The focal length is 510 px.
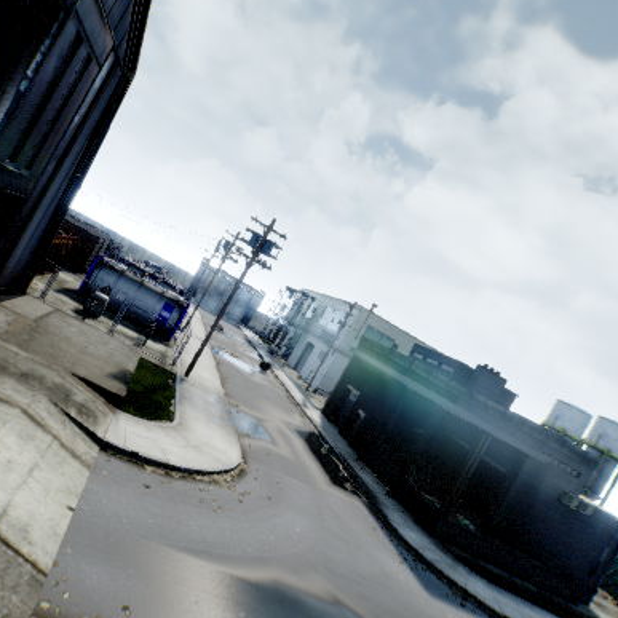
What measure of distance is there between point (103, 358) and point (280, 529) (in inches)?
396

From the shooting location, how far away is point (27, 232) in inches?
789

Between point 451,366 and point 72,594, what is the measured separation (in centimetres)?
2988

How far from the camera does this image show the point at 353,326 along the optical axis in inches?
2048

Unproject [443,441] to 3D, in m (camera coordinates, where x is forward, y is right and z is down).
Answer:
(32.85, 8.49, 8.49)

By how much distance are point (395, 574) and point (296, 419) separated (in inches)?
682

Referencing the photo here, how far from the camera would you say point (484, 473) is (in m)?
34.4

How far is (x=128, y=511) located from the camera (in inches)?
477

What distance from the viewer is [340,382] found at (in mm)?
41318

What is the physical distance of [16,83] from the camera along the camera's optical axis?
20786 mm

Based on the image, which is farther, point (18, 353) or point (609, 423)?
point (609, 423)

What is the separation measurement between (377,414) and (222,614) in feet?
78.7

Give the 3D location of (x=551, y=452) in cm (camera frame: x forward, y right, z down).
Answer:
(2651, 1232, 736)

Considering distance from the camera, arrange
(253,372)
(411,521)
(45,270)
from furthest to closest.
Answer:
(253,372) > (45,270) > (411,521)

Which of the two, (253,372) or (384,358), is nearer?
(384,358)

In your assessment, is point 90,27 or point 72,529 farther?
point 90,27

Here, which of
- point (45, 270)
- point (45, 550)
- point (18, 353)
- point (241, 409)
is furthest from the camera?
point (45, 270)

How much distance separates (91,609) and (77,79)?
15.3m

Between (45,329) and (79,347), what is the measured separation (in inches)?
57.7

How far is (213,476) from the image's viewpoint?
1697 cm

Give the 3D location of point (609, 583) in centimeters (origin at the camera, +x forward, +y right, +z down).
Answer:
(3428, 1966, 1809)

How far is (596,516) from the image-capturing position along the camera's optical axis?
2765cm

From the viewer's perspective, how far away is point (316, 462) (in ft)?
87.0
